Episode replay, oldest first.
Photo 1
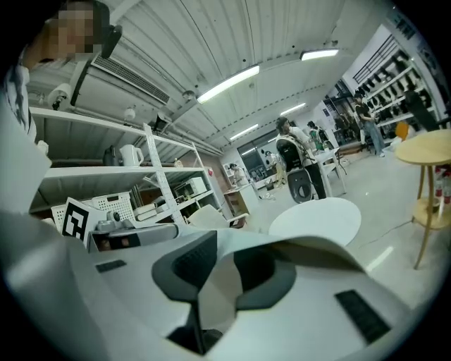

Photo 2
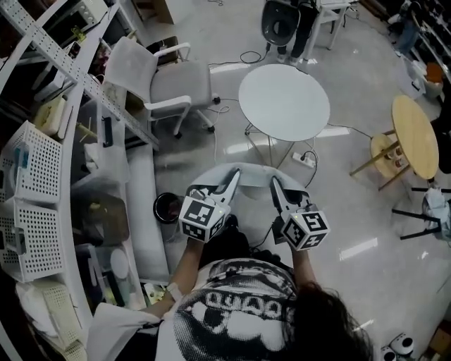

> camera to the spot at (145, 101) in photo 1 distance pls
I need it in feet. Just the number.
3.7
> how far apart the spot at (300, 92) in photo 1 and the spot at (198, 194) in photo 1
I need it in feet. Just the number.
15.7
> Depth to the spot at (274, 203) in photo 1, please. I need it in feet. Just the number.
8.7
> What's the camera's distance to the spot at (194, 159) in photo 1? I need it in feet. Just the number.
10.5
